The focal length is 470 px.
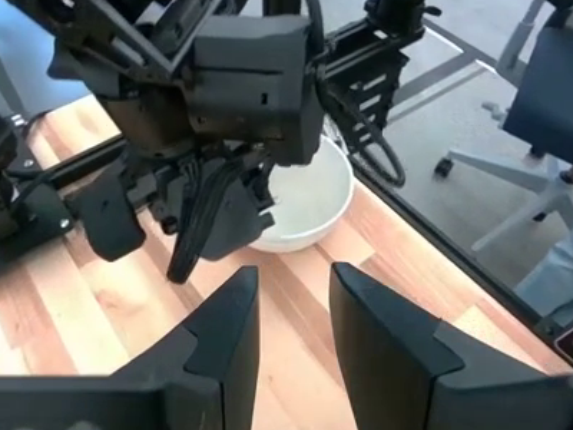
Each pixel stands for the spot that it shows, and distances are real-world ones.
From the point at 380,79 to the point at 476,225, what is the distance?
0.98m

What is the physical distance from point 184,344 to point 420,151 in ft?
5.70

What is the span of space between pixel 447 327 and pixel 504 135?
6.205 ft

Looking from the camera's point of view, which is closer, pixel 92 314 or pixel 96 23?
pixel 96 23

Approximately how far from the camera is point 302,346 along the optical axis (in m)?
0.44

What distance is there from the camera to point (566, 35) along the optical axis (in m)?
1.27

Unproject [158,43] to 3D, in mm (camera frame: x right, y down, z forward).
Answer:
(-62, -83, 218)

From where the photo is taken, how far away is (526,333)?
0.46m

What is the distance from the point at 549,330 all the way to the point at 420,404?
1.507ft

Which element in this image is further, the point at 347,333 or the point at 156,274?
the point at 156,274

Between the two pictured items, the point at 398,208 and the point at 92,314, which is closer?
the point at 92,314

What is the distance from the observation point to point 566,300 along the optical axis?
1200 millimetres

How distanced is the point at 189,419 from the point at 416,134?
5.978 ft

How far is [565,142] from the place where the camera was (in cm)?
109.7

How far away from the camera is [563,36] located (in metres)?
1.27

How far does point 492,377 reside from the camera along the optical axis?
59 millimetres

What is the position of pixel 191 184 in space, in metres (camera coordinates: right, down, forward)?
(-0.061, -0.020, 0.290)

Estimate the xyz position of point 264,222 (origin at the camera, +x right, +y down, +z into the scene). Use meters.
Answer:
(-0.015, 0.005, 0.300)

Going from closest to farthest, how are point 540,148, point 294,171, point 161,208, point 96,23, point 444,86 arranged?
point 96,23 < point 161,208 < point 294,171 < point 540,148 < point 444,86

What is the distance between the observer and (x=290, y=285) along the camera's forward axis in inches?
18.68

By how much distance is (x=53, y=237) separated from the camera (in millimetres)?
473

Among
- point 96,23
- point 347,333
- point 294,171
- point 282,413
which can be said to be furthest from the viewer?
point 294,171

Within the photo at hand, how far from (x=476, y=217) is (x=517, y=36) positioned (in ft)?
1.88
